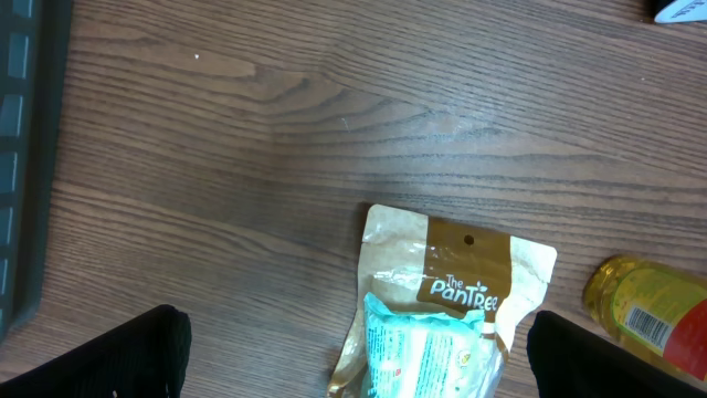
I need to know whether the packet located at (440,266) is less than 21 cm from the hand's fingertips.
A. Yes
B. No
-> A
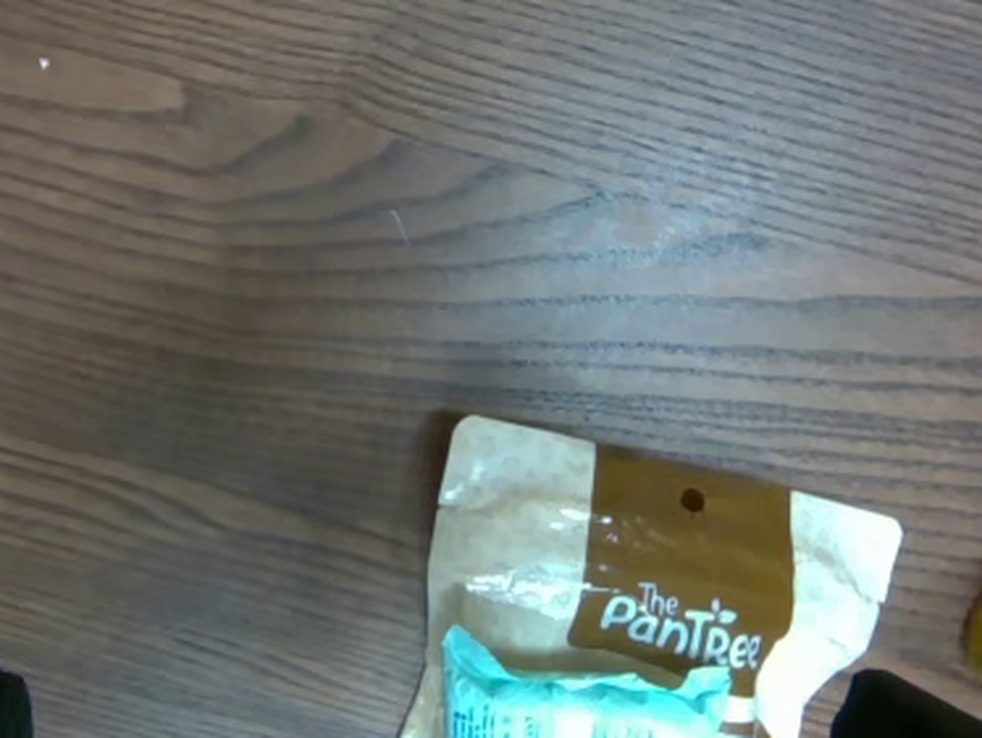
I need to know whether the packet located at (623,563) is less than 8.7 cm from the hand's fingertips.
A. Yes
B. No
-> B
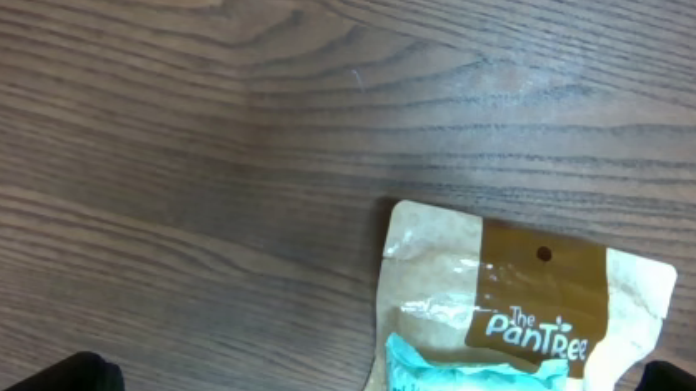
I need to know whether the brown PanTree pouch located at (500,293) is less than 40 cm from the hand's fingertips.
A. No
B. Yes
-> B
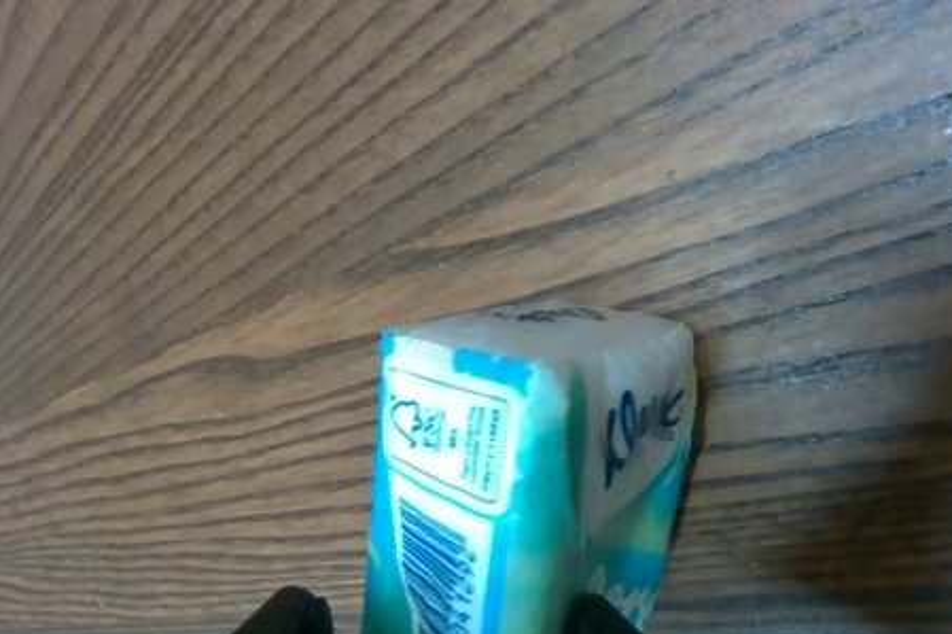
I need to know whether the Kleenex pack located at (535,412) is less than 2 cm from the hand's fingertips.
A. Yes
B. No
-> B
